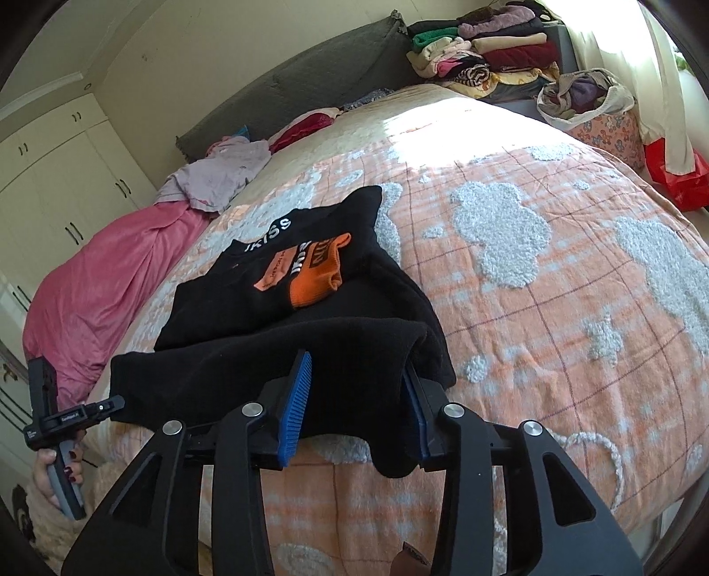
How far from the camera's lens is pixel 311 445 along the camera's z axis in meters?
0.169

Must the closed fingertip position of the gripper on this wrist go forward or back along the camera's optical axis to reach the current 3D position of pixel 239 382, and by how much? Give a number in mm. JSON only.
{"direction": "forward", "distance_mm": 26}

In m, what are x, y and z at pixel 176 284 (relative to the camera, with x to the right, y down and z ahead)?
(-0.449, -0.016, 0.591)

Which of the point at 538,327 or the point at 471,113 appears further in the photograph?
the point at 471,113

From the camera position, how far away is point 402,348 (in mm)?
104

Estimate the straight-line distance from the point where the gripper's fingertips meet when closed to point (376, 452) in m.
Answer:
0.047

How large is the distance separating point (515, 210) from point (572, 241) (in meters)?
0.069

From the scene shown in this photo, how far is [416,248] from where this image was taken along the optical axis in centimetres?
24.6

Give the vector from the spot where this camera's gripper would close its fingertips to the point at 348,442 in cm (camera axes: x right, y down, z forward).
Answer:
(-0.4, 6.3, 2.9)

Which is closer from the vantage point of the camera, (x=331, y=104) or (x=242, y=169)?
(x=242, y=169)

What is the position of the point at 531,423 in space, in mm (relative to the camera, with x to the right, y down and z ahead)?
(56, 41, 63)

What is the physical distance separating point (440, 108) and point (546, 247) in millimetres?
703

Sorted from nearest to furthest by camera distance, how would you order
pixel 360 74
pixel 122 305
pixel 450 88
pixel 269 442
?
pixel 269 442 < pixel 122 305 < pixel 450 88 < pixel 360 74

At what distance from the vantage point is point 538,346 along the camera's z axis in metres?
0.139

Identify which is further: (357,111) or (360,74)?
(360,74)

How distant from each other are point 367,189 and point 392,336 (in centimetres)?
28.7

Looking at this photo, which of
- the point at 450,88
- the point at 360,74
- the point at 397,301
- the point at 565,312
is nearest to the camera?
the point at 565,312

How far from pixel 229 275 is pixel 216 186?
2.748 ft

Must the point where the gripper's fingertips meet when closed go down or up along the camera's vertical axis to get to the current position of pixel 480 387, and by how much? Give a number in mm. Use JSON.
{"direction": "down", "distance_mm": 20}

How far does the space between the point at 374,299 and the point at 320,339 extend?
0.099 metres

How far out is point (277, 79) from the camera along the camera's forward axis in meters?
1.566

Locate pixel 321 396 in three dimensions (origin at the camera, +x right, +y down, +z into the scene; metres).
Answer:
(-0.015, 0.053, 0.129)

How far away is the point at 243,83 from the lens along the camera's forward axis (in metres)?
1.658

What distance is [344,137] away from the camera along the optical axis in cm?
85.1

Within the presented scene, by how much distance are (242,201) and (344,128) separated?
1.782 feet

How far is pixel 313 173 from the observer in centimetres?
63.7

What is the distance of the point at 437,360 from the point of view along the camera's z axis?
0.424 ft
